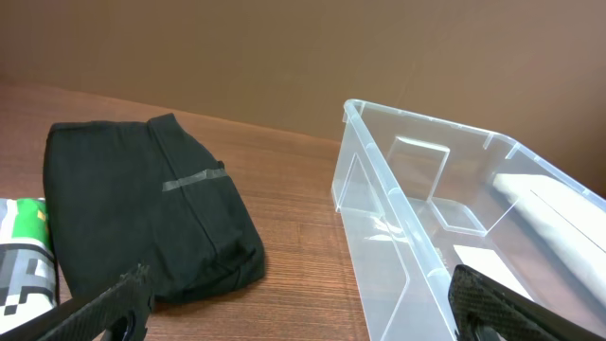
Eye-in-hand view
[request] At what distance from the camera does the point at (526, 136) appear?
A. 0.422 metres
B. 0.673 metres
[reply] B
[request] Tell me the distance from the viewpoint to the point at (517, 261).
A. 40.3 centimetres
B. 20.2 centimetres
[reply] A
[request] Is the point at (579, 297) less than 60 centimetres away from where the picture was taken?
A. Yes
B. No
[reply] A
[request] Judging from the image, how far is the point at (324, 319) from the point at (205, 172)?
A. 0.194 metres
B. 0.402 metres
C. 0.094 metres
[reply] A
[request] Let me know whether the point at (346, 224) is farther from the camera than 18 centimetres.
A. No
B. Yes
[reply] B
